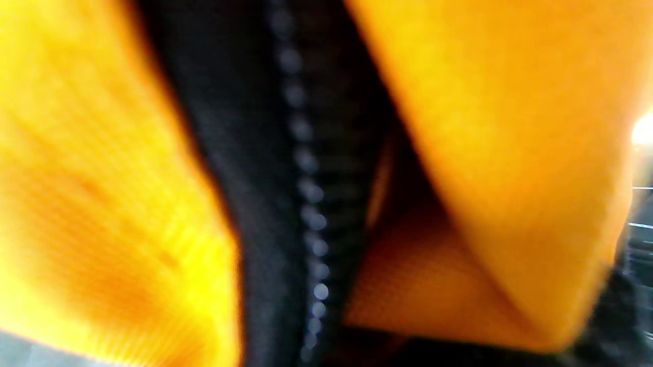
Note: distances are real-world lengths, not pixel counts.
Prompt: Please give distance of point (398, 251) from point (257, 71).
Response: ~4.3cm

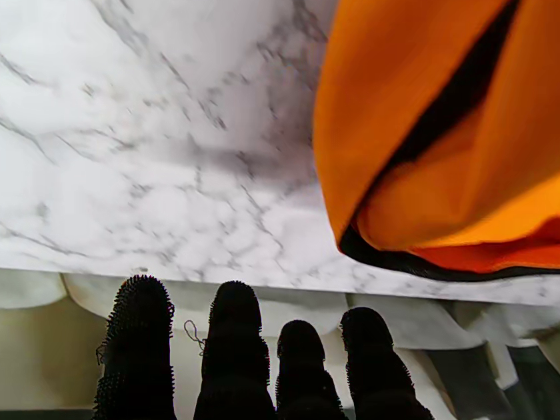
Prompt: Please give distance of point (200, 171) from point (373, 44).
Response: ~11.6cm

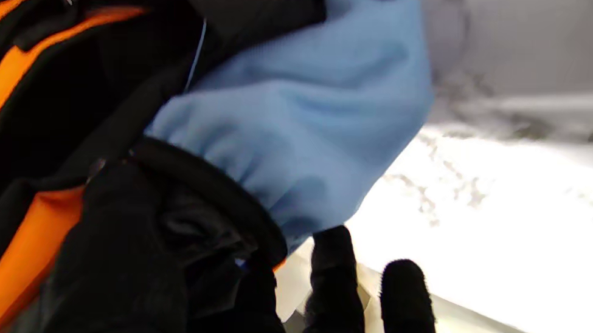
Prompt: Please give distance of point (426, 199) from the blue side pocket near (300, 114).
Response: ~16.4cm

